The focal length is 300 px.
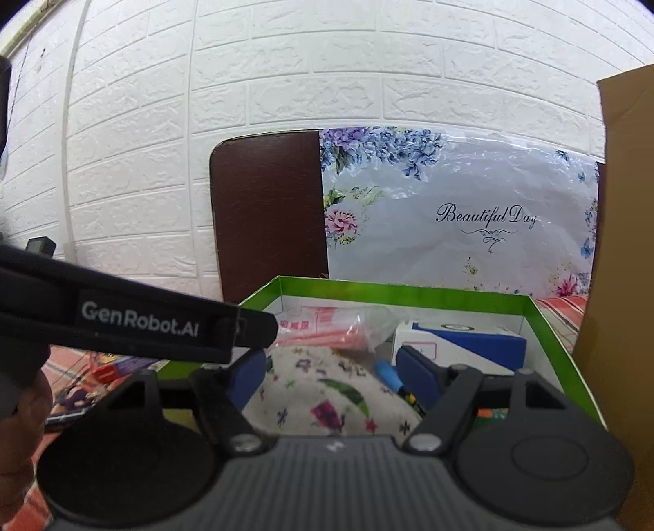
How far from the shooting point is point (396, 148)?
1.235 ft

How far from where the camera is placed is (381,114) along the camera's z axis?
15.11 inches

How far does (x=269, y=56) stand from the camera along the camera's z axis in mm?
358

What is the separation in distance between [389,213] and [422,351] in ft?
0.731

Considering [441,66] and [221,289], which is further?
[221,289]

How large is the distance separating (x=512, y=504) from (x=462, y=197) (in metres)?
0.418

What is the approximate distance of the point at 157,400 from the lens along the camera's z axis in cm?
6.6

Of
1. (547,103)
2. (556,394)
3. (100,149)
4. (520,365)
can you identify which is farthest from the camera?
(100,149)

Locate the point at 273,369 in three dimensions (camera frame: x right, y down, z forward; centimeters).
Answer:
(-4.4, 6.2, 20.7)

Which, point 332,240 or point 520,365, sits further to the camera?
point 332,240

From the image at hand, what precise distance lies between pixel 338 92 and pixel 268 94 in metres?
0.102

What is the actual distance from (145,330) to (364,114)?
1.369ft

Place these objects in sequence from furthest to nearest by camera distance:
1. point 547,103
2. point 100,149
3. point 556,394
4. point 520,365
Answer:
1. point 100,149
2. point 547,103
3. point 520,365
4. point 556,394

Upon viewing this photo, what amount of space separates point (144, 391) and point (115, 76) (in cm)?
61.5

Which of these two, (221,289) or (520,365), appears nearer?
(520,365)

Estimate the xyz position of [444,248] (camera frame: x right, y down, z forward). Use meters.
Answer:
(0.156, -0.048, 0.416)

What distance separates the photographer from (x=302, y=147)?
1.269 feet

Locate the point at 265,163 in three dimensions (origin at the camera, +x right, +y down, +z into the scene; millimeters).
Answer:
(-98, -166, 396)

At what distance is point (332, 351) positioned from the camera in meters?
0.234

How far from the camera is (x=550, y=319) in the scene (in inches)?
13.60

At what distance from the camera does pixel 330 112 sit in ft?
1.265

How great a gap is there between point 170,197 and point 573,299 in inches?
27.01

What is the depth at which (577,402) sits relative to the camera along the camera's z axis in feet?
0.453
